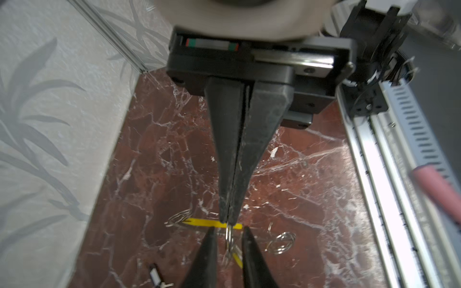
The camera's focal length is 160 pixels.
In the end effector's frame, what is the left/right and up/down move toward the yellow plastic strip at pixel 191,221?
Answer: 86 millimetres to the left; 232 millimetres down
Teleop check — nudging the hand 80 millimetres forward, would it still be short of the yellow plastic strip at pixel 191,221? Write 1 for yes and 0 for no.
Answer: 1
